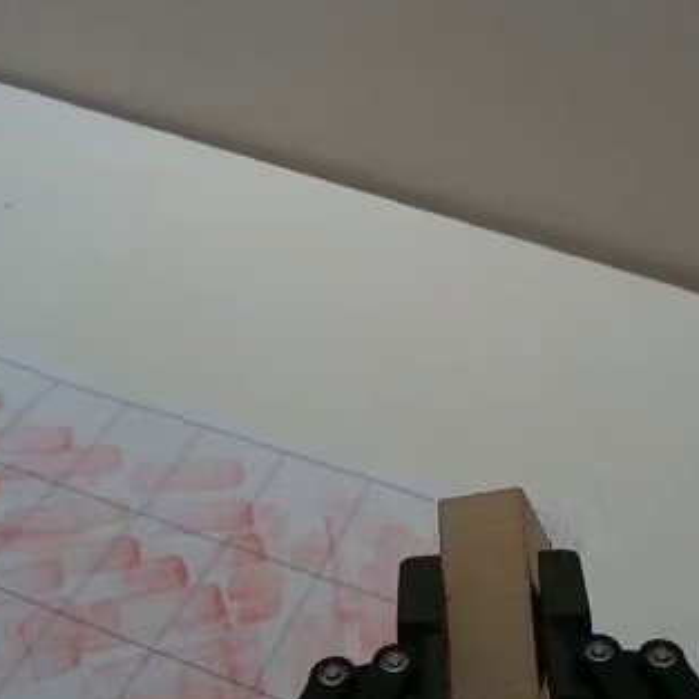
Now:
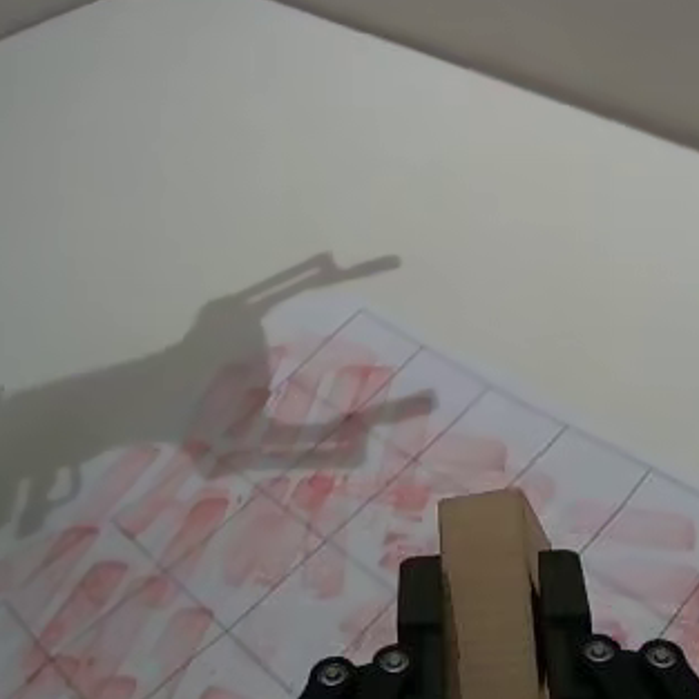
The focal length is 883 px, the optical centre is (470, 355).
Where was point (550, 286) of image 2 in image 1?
[106, 286]
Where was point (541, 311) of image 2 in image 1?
[98, 308]
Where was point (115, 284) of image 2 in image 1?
out of view
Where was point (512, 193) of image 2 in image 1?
[65, 205]
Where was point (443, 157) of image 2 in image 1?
out of view
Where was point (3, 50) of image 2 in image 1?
out of view
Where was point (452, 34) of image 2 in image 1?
out of view
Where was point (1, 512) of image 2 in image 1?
out of view
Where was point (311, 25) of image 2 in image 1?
out of view
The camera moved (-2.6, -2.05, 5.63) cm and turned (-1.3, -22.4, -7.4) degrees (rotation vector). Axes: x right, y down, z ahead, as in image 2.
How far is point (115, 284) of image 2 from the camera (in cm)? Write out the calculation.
Match in image 1: out of view, so can't triangulate
Depth by eye ~ 39.8 cm
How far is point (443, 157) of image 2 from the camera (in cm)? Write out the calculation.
Match in image 1: out of view, so can't triangulate
Depth by eye ~ 39.7 cm
